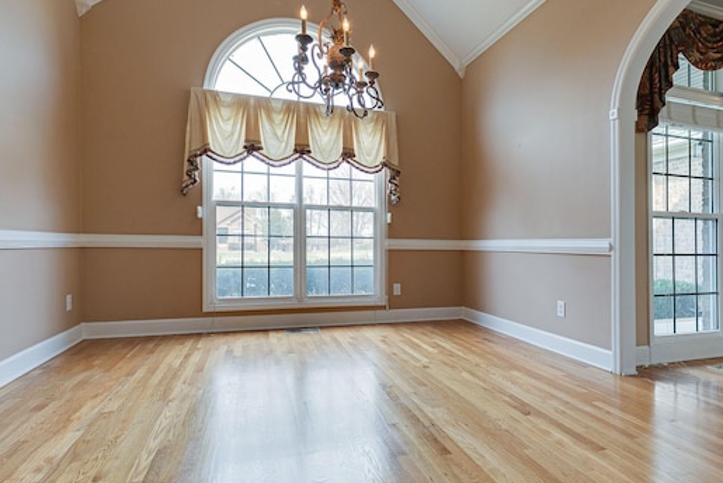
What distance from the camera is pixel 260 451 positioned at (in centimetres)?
174

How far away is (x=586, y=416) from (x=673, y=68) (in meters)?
2.55

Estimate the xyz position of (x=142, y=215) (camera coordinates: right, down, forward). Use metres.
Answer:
(-2.01, -0.23, 4.02)

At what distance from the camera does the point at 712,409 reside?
81.3 inches

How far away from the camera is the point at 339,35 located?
8.98 feet

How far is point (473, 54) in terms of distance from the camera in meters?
4.54

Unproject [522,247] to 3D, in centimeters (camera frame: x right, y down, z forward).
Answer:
(146, 6, 366)

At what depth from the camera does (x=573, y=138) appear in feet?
10.2

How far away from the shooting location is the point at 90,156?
3908mm

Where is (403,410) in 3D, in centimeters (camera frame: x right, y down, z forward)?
(22, 88, 212)

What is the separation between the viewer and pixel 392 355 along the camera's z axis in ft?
10.4

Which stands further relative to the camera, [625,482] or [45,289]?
[45,289]

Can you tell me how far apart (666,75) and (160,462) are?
150 inches

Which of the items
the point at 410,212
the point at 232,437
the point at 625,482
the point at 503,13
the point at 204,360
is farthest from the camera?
the point at 410,212

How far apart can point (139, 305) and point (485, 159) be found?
367 centimetres

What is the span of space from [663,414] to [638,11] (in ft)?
8.00

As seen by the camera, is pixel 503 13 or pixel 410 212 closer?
pixel 503 13

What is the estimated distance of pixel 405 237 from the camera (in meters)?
4.64

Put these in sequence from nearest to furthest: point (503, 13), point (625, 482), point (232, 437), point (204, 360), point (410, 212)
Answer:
point (625, 482)
point (232, 437)
point (204, 360)
point (503, 13)
point (410, 212)

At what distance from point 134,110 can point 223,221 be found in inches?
49.3

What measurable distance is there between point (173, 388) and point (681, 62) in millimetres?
4323

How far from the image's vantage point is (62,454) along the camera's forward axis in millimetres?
1750

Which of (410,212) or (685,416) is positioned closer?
(685,416)
